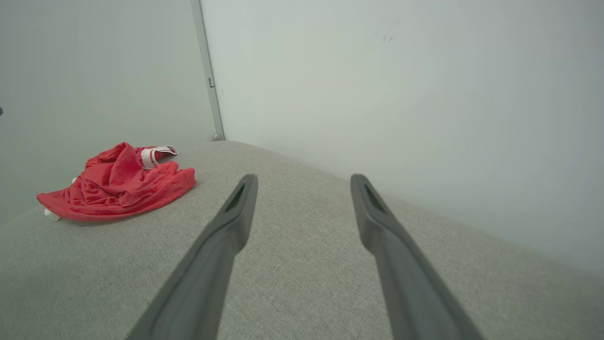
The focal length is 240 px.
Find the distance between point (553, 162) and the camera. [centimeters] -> 36.7 centimeters
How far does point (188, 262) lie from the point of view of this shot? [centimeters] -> 6.5 centimeters
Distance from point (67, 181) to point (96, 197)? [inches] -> 18.9 inches
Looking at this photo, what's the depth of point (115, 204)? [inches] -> 13.4 inches
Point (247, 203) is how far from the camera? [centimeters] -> 9.0 centimeters
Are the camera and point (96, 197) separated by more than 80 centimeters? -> No
